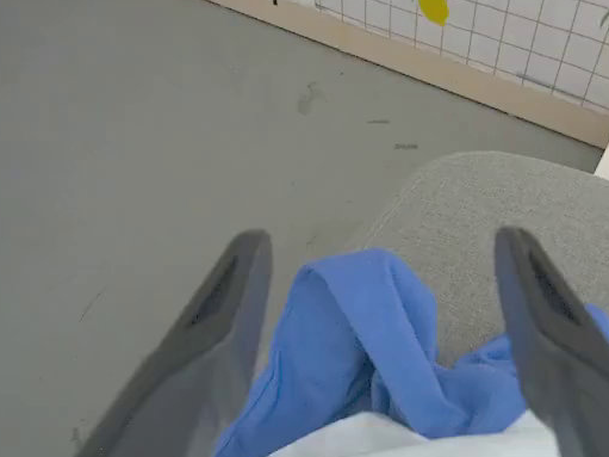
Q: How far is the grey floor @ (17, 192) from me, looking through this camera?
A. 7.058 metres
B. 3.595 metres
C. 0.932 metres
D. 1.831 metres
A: C
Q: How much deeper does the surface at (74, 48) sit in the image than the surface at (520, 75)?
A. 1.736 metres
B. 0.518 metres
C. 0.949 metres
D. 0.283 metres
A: D
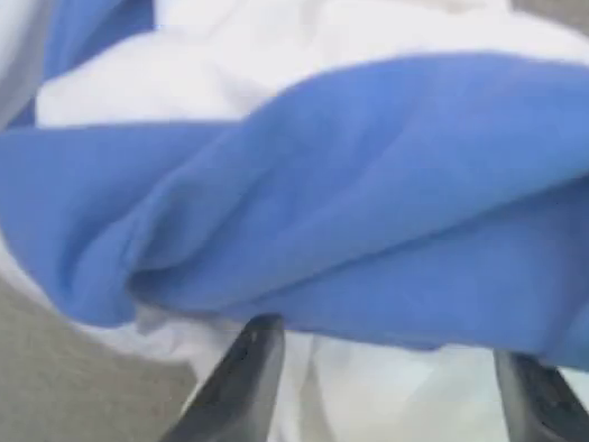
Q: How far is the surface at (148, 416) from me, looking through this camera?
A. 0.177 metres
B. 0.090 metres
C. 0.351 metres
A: A
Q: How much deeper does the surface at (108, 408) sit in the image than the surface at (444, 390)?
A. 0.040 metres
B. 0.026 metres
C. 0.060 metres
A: C
